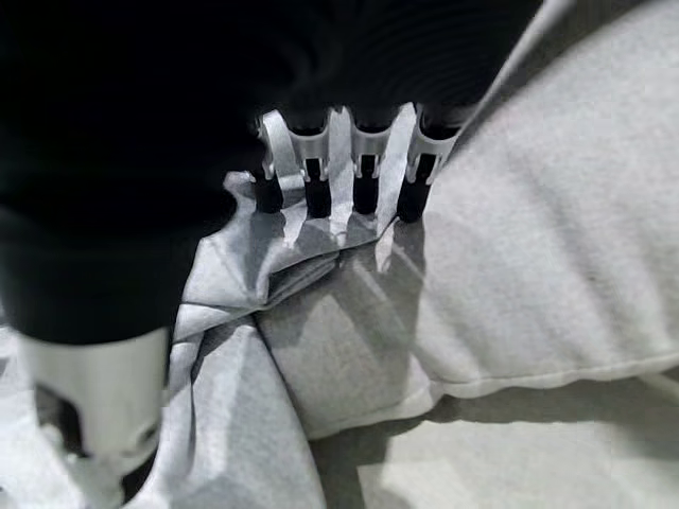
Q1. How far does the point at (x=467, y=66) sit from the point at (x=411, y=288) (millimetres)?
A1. 125 mm.

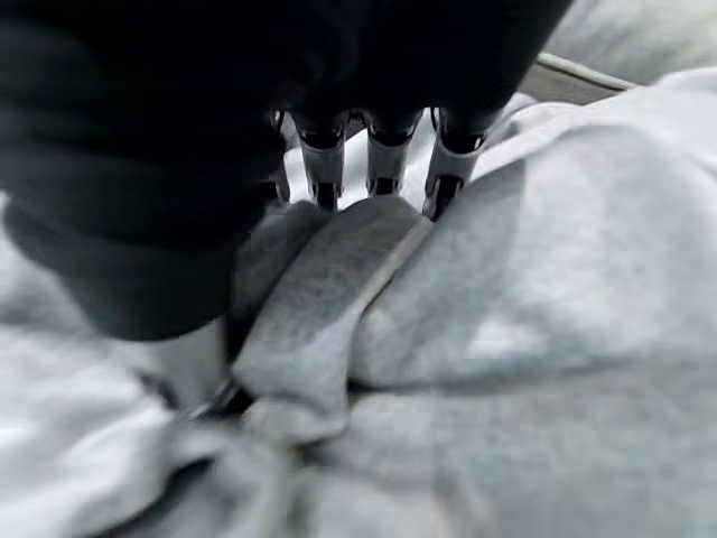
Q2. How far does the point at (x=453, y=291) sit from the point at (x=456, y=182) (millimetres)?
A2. 65 mm.

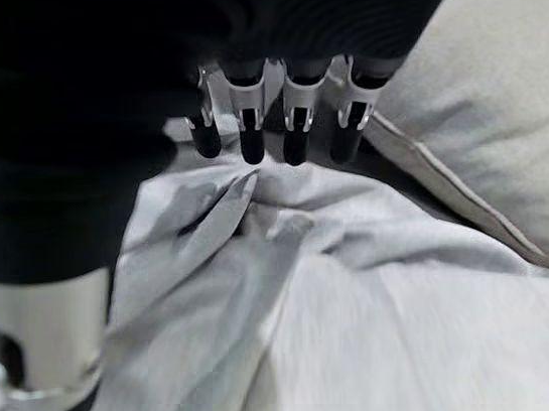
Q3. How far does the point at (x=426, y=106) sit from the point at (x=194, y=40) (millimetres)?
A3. 222 mm.

